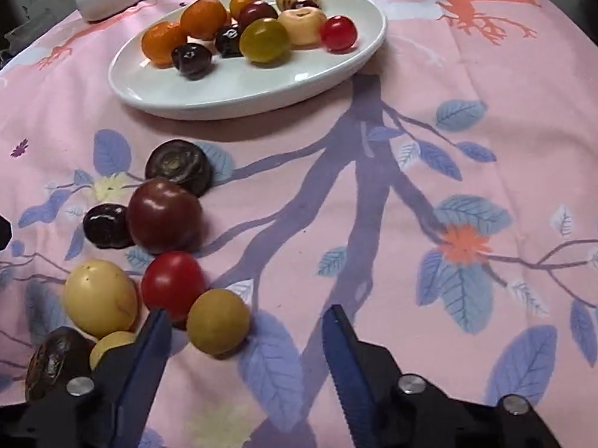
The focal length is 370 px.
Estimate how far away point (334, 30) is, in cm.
27.3
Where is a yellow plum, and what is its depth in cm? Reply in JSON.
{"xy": [219, 323], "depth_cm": 14.6}
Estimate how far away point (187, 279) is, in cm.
16.3
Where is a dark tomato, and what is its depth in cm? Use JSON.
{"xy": [164, 215], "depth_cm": 17.9}
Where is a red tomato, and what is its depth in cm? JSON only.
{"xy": [173, 286], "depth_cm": 16.0}
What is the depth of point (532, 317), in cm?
12.3
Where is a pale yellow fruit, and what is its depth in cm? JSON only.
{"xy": [101, 298], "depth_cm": 16.0}
